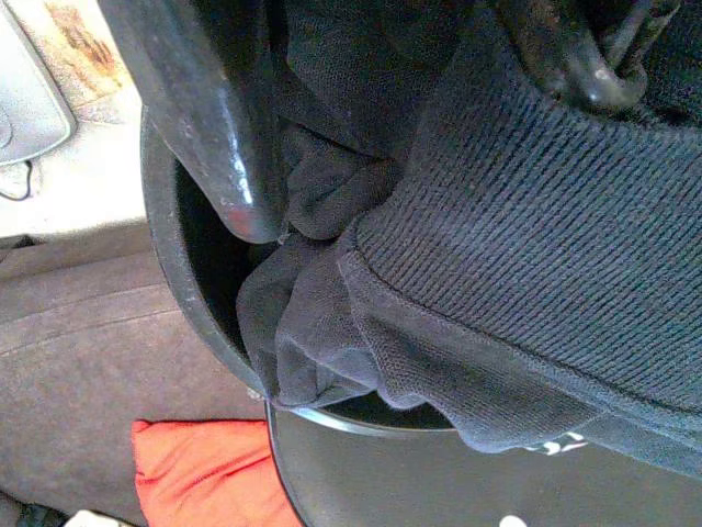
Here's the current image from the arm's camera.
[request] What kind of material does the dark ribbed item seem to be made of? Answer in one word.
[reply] Fabric
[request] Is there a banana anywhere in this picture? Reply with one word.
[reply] No
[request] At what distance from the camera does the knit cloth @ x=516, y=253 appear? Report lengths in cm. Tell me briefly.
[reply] 6.7 cm, roughly.
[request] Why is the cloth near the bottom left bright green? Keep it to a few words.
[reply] It's red, not green.
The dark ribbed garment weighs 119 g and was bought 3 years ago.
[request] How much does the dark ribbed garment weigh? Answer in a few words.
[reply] 119 g
